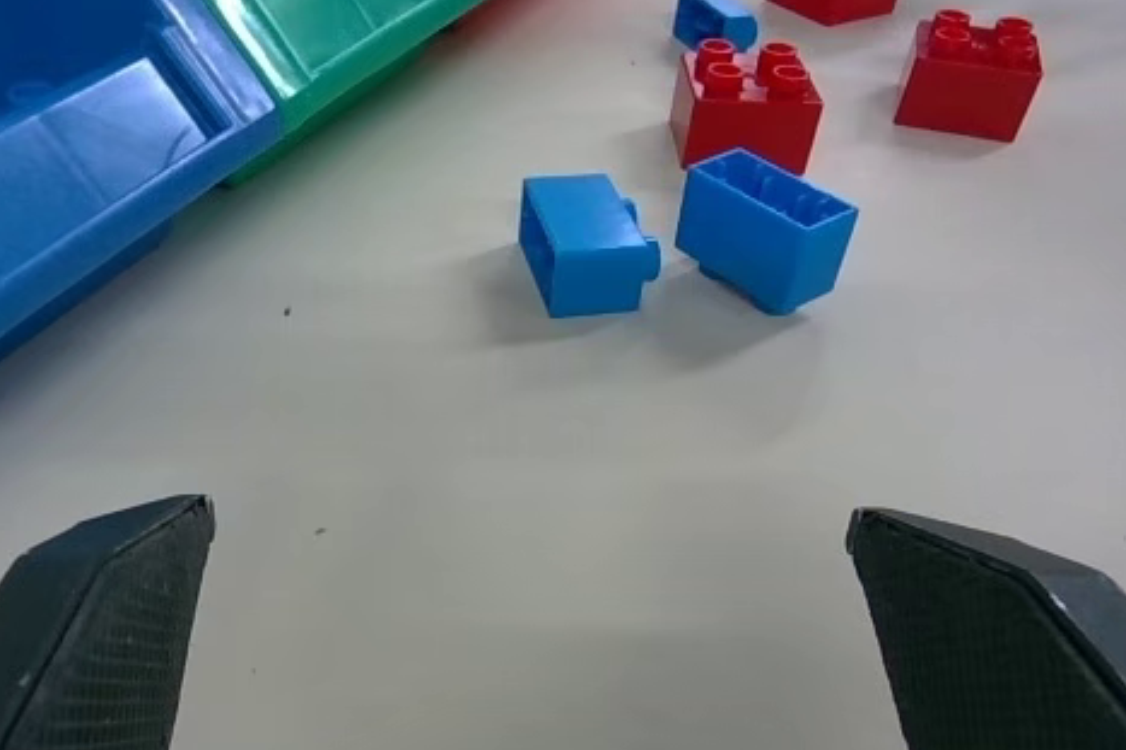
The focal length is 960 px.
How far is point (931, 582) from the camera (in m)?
0.086
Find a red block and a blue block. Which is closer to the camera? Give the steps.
Red block: at (975, 75), depth ≈ 25.0 cm
Blue block: at (765, 232), depth ≈ 19.0 cm
Depths: 19.0 < 25.0
Closer: blue block
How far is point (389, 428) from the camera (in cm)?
17.6
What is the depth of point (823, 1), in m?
0.318
